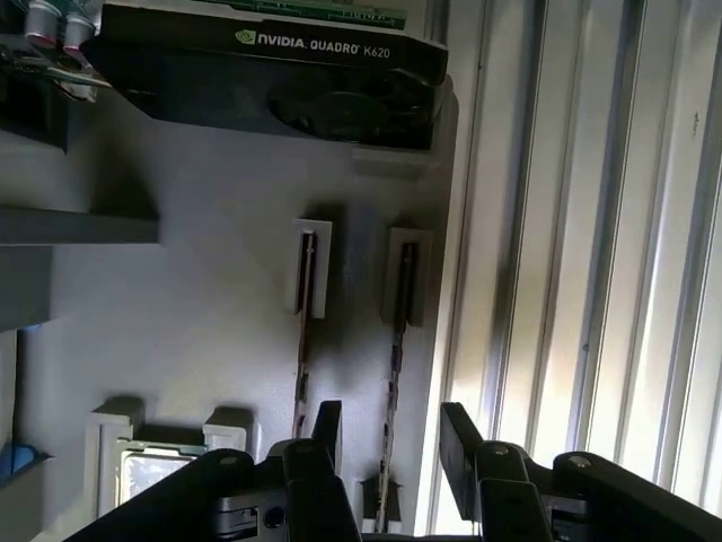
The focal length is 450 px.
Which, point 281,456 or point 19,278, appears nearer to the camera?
point 281,456

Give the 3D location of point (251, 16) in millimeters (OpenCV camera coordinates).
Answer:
(-26, -61, 104)

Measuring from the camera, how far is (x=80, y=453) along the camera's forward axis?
0.188 m

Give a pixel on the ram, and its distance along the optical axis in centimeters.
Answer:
(397,340), 17.8 centimeters

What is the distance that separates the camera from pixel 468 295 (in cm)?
18.8

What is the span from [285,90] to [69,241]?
0.078 meters

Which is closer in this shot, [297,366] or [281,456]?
[281,456]

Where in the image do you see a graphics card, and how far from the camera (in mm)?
[283,79], 115 mm

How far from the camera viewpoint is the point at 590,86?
181 millimetres

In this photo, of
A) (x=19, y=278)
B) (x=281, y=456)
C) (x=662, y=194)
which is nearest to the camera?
(x=281, y=456)

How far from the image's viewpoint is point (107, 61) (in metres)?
0.112

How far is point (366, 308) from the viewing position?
18.3 cm

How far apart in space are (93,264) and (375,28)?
146 mm

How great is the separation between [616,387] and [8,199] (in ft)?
0.875

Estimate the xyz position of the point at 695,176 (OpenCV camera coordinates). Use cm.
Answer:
(14.0, -4.1, 18.5)

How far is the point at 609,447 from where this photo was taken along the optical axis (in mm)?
196

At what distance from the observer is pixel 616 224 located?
0.186 m

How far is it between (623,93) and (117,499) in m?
0.265

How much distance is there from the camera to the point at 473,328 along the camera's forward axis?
0.189 meters

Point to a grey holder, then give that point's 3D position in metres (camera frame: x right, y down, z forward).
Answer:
(320, 271), at (-0.015, -0.002, 0.169)
